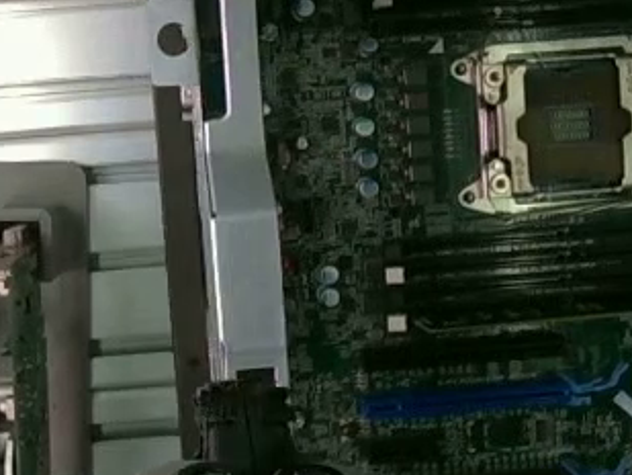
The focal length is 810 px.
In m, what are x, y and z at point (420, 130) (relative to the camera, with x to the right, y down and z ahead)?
(0.044, -0.047, 0.353)

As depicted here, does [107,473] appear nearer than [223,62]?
No

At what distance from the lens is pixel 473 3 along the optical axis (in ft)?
1.165

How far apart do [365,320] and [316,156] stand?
0.246 feet

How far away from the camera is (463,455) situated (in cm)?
37.7

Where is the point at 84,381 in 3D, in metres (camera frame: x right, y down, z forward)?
(-0.106, 0.066, 0.363)

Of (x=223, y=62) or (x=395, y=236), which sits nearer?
(x=223, y=62)

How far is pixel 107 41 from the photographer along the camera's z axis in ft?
1.156

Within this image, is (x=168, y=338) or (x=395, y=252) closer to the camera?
(x=395, y=252)

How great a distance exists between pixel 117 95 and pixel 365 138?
0.370 ft

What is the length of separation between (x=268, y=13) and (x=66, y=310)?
16.0cm

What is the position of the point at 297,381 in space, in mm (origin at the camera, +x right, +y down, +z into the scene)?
(-9, 63, 362)

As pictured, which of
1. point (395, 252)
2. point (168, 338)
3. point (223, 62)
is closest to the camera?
point (223, 62)

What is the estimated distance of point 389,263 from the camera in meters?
0.347

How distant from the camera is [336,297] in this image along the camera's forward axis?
1.154ft

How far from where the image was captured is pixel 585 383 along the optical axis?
0.380m

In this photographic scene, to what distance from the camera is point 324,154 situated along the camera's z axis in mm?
353

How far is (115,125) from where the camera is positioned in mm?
357

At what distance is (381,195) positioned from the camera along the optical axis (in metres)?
0.358

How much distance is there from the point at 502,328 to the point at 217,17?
0.216 metres

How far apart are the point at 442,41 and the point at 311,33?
0.057m

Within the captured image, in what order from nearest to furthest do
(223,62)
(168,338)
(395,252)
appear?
(223,62)
(395,252)
(168,338)

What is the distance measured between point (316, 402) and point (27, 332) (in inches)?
5.24
